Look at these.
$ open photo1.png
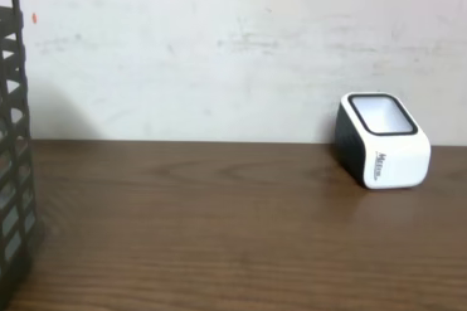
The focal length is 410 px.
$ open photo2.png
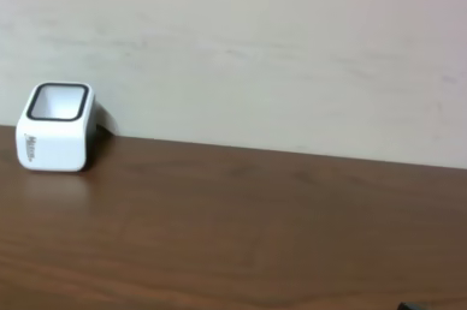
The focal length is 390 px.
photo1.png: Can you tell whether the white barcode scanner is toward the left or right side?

right

